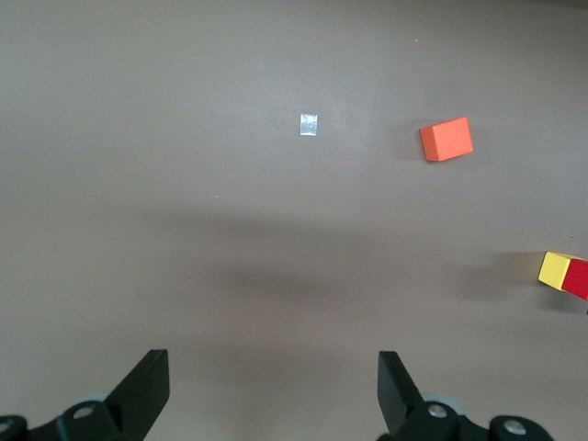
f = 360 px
The camera is separated from the spot at [244, 197] by 53.6 cm.
The estimated depth of the spot at [473, 113] from the camera is 52.5 cm.
The spot at [155, 345] and the spot at [473, 113] are 61.2 cm apart.
The z-distance from the camera to the spot at [237, 394] is 59.7 cm.
